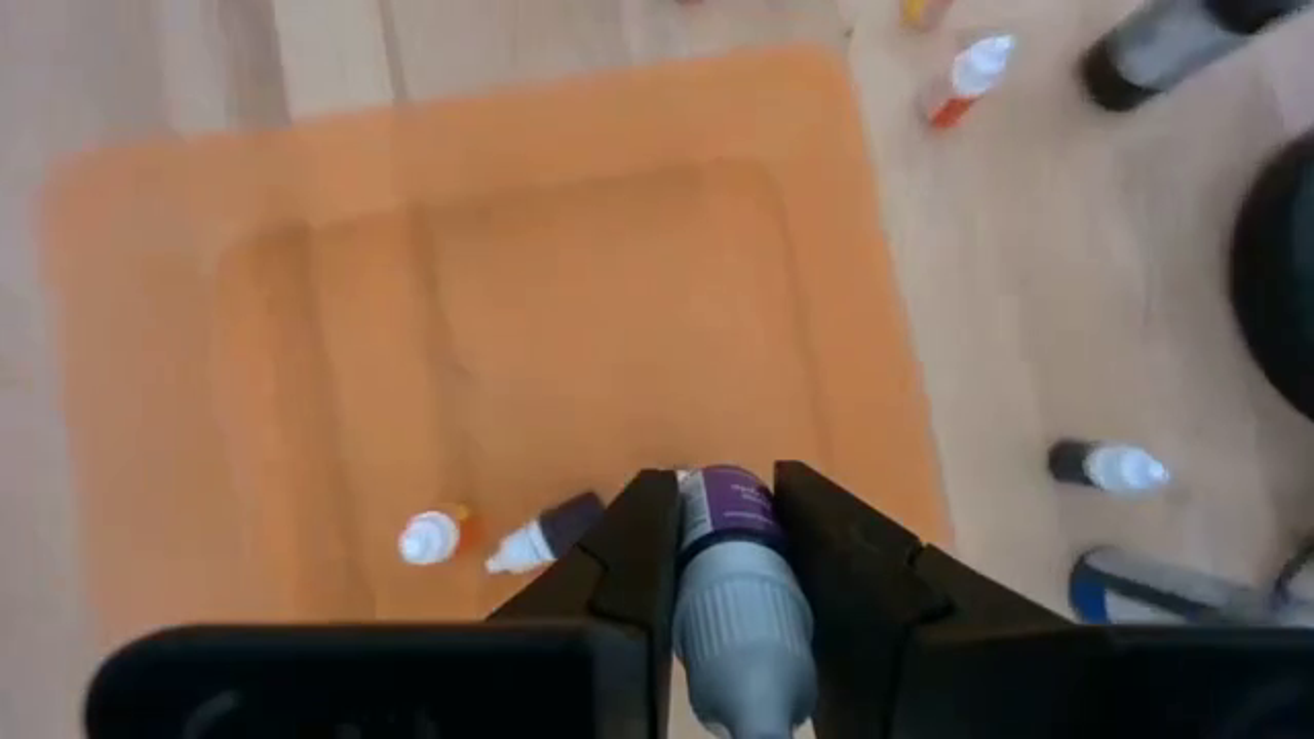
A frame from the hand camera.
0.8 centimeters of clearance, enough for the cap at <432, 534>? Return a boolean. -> False
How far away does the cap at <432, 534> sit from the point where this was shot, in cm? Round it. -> 22 centimeters
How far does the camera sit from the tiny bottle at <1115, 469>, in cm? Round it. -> 24 centimeters
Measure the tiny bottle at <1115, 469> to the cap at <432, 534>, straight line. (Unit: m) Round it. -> 0.25 meters
